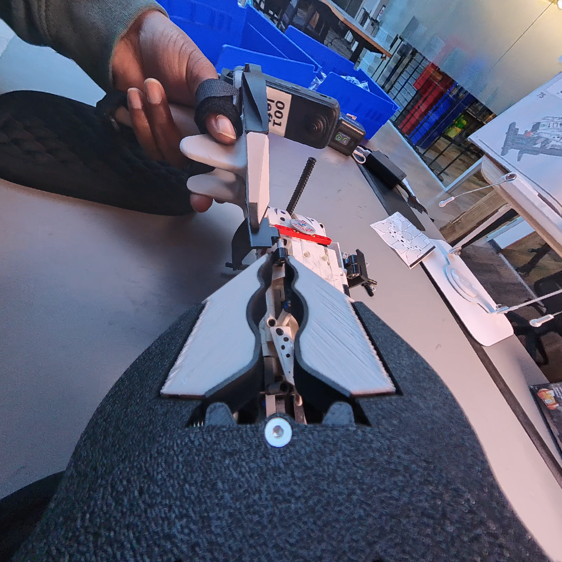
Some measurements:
- How far from the camera would you say pixel x=162, y=180 is? No need to be exact.
- 0.24 meters
- How far from the camera would you say pixel x=343, y=337 is? No need to be exact.
- 0.08 meters
- How far from the camera would you say pixel x=274, y=372 is? No need to be exact.
- 0.14 meters
- How far from the camera would you say pixel x=135, y=38 is? No need to be exact.
- 0.18 meters
- How far from the camera would you say pixel x=448, y=20 is? No need to be exact.
- 3.53 meters
- How far from the camera would you say pixel x=459, y=91 is? No need to be exact.
- 3.67 meters
